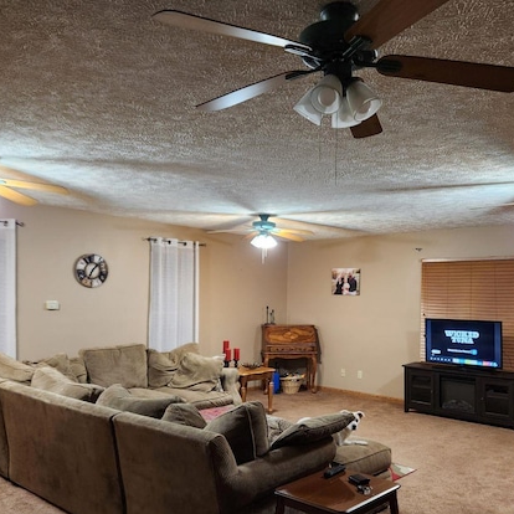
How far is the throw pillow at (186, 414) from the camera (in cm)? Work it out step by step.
Edges: (163, 413), (206, 423)
Real size ≈ 24.5 cm
Size in pixels = √((206 - 163)² + (423 - 413)²) = 44 px
Focal length ≈ 510 px
Depth = focal length × real size / size in pixels = 510 × 24.5 / 44 = 284.0 cm
